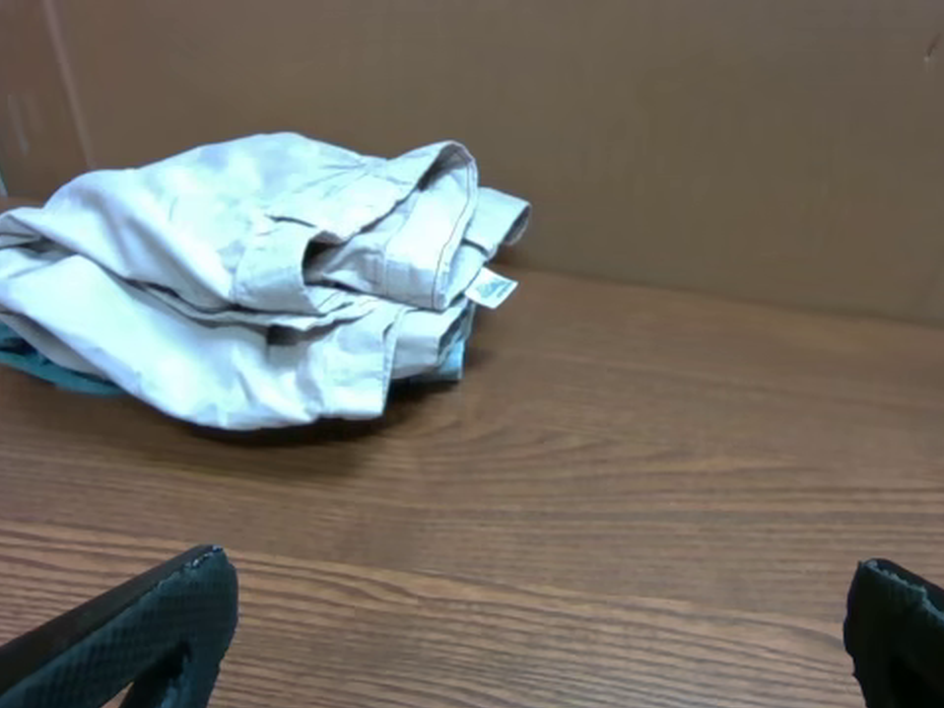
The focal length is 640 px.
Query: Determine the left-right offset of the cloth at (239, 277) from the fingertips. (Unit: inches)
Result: 6.3 inches left.
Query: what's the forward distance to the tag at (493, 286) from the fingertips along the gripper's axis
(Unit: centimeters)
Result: 34.2 centimeters.
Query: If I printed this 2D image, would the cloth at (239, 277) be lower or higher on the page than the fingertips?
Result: Higher.
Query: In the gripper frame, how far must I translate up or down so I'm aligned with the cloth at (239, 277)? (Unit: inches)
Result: 1.4 inches down.
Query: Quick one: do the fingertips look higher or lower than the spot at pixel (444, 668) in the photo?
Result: Higher.
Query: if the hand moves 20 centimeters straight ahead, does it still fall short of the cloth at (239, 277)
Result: Yep.
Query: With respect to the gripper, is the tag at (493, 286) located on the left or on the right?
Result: Left.
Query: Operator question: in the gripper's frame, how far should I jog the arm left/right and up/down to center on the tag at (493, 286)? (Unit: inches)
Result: 1.4 inches left, then 3.0 inches down.
